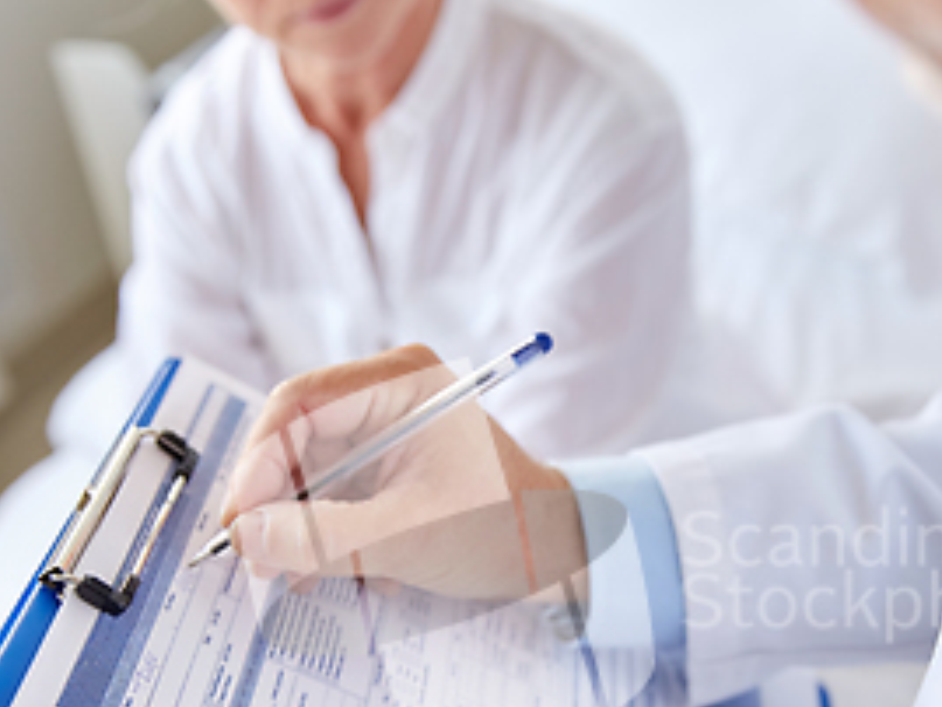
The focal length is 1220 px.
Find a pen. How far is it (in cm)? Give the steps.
Position in the image: (404, 428)
Endpoints: (187, 568), (548, 337)
Span in the image = sqrt((548 - 187)^2 + (568 - 337)^2) = 429 px
Actual span: about 13.8 cm
Distance from the camera = focal length * actual span / span in the image = 1220 * 13.8 / 429 = 39.2 cm
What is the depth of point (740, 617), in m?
0.46
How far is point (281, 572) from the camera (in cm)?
38.3
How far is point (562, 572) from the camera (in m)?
0.46
